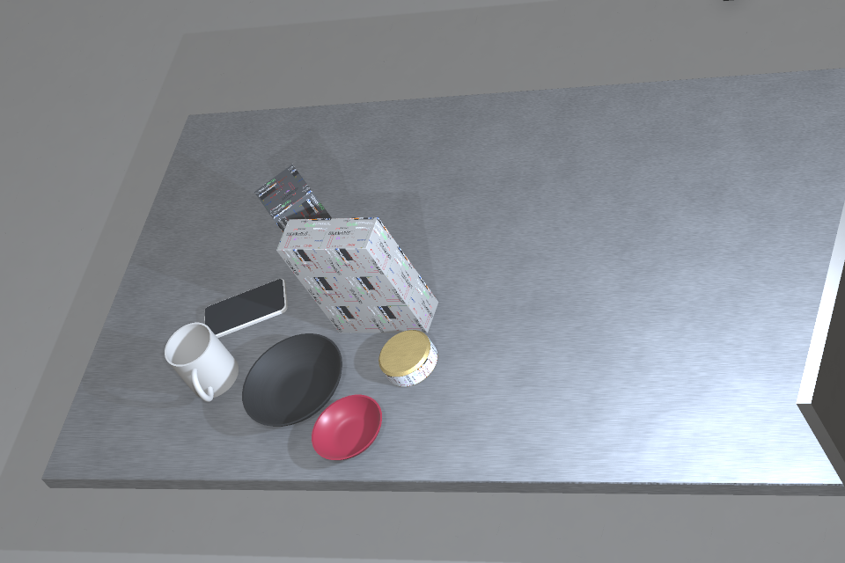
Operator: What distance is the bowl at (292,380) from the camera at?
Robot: About 419 centimeters from the camera.
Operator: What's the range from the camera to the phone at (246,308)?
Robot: Its depth is about 432 centimeters.
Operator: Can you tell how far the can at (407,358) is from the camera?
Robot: Close to 407 centimeters.
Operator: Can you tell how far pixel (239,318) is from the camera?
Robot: Maybe 432 centimeters.
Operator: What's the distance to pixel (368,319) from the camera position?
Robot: About 415 centimeters.
